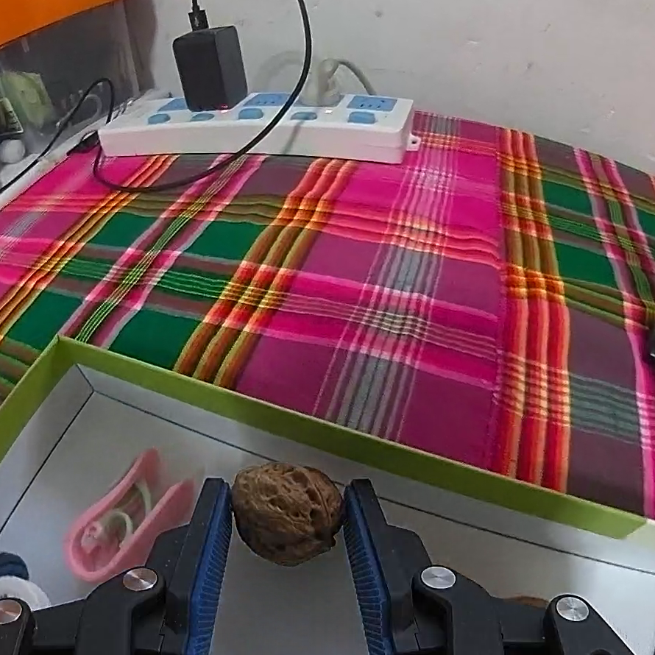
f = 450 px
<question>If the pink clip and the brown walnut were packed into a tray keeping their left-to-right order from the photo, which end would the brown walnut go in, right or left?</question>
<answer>right</answer>
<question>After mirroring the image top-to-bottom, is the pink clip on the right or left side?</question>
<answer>left</answer>
